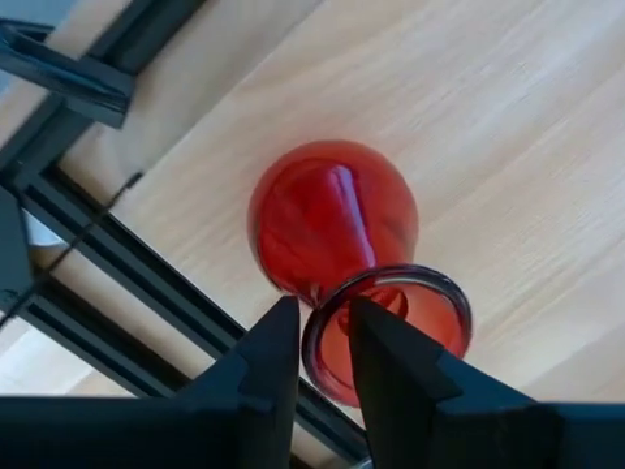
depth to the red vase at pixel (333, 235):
13.2 centimetres
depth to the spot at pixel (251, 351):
7.1 centimetres
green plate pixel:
can't see any green plate
